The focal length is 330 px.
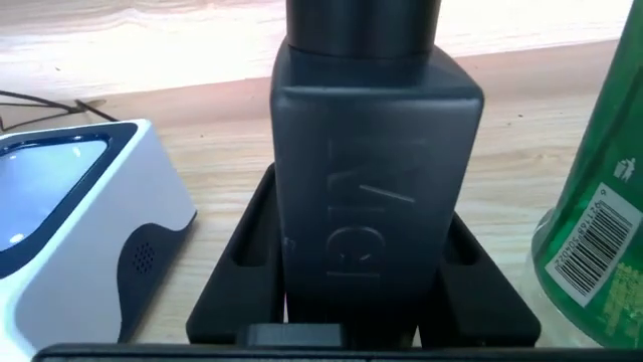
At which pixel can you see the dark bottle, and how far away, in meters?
(377, 191), 0.063 meters

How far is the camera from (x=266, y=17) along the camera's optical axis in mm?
388

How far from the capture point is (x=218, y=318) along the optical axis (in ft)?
0.22

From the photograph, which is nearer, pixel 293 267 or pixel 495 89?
pixel 293 267

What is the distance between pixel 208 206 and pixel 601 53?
37.4 centimetres

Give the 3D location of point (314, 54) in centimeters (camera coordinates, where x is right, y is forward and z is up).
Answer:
(-0.1, 6.4, 2.4)

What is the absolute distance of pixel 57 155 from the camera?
150 mm

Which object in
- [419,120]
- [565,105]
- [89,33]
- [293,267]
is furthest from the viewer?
[89,33]

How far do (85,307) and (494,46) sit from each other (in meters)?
0.41

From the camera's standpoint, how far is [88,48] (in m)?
0.44

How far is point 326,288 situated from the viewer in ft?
0.26

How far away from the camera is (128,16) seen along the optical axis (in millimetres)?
407

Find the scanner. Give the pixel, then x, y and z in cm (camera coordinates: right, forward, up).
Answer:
(60, 222), at (-8.9, 11.2, -1.5)

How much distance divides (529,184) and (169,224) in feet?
0.64

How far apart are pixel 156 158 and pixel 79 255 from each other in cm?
6.0

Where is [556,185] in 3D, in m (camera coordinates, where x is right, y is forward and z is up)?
(0.128, 0.178, -0.003)

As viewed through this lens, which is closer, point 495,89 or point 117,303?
point 117,303

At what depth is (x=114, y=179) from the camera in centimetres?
13.2

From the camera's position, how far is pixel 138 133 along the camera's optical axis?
155mm

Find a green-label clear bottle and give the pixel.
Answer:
(603, 201)
